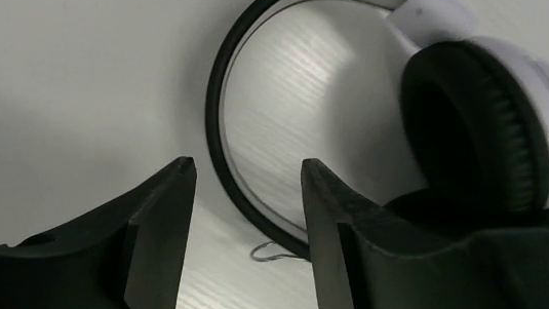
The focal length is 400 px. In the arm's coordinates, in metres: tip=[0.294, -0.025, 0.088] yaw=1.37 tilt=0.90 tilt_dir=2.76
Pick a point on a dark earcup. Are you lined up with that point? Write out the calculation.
Dark earcup: at (474, 130)
Spot straight below the gripper: (228, 154)
Gap right in the image ≈ 0.103 m
Gap up in the image ≈ 0.012 m
Image right, in the arm's axes = (cos(yaw), sin(yaw)) = (cos(1.37), sin(1.37)) = (0.199, 0.980)
Image up, in the arm's axes = (-sin(yaw), cos(yaw)) = (-0.980, 0.199)
Move = gap right * image right + gap up * image up = 0.103 * (0.199, 0.980) + 0.012 * (-0.980, 0.199) = (0.009, 0.103) m
Goal = tip + move = (0.294, -0.025) + (0.009, 0.103) = (0.303, 0.078) m
Length of the move = sqrt(0.009^2 + 0.103^2) = 0.103 m
Lined up (within 0.02 m)? 0.103 >= 0.02, so no
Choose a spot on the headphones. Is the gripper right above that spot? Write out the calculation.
Headphones: at (495, 116)
Spot straight below the gripper: (228, 154)
Gap right in the image ≈ 0.104 m
Gap up in the image ≈ 0.018 m
Image right, in the arm's axes = (cos(yaw), sin(yaw)) = (cos(1.37), sin(1.37)) = (0.199, 0.980)
Image up, in the arm's axes = (-sin(yaw), cos(yaw)) = (-0.980, 0.199)
Move = gap right * image right + gap up * image up = 0.104 * (0.199, 0.980) + 0.018 * (-0.980, 0.199) = (0.003, 0.106) m
Goal = tip + move = (0.294, -0.025) + (0.003, 0.106) = (0.297, 0.081) m
Length of the move = sqrt(0.003^2 + 0.106^2) = 0.106 m
Lined up (within 0.02 m)? 0.106 >= 0.02, so no
